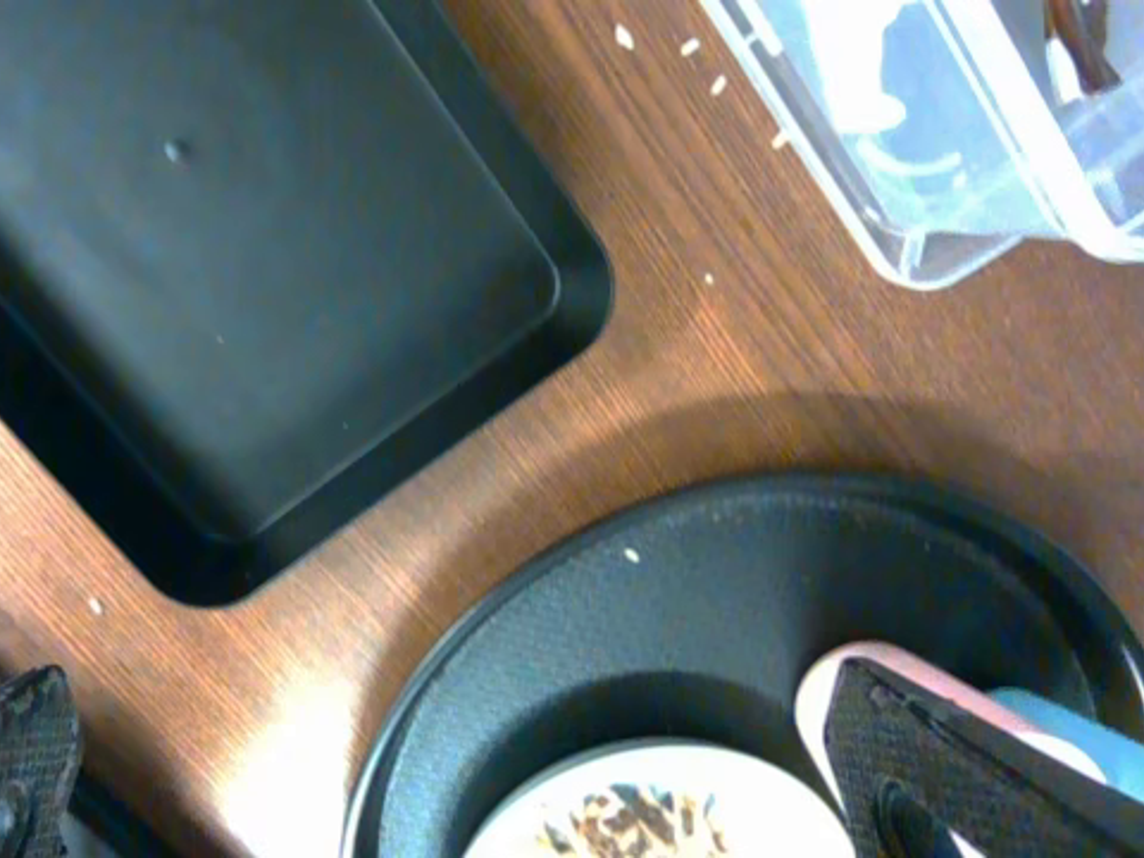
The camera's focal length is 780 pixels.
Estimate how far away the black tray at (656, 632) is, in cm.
32.5
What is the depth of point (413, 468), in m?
0.28
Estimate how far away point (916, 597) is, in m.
0.33
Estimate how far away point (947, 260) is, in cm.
29.4
